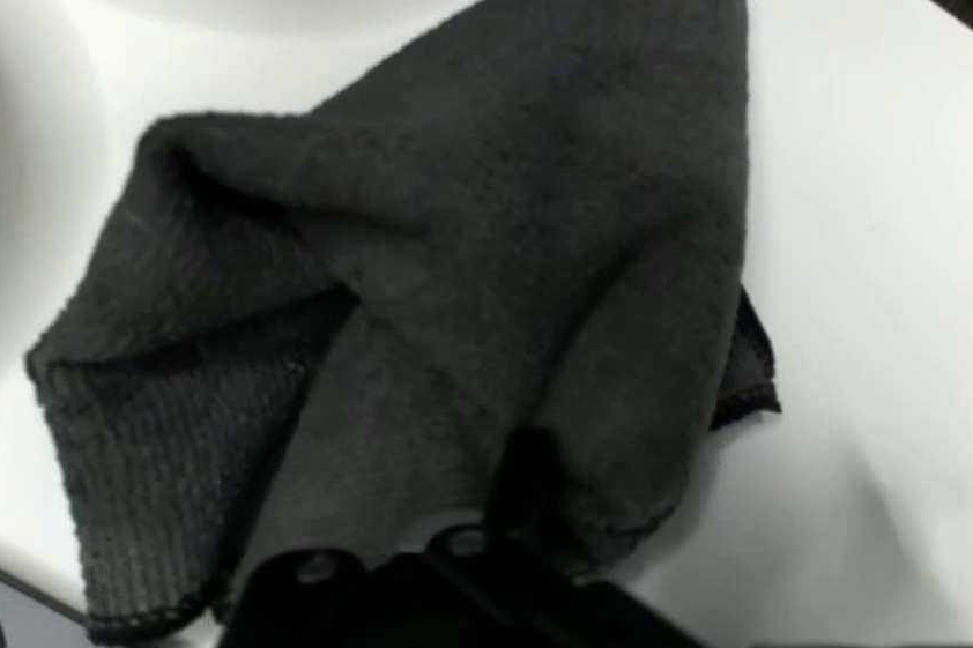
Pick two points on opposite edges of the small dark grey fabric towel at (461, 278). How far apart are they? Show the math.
Real span ≈ 13.7 cm
Endpoints: (36, 341), (744, 237)
Span in the image = √((744 − 36)² + (341 − 237)²) = 716 px
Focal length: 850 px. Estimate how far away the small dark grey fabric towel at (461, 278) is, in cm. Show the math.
Distance = focal length × real span ÷ span in the image = 850 × 13.7 ÷ 716 = 16.3 cm
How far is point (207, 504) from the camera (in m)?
0.155
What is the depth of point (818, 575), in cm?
19.5
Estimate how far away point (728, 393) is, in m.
0.197
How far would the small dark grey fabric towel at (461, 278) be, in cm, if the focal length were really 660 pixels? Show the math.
Distance = focal length × real span ÷ span in the image = 660 × 13.7 ÷ 716 = 12.6 cm
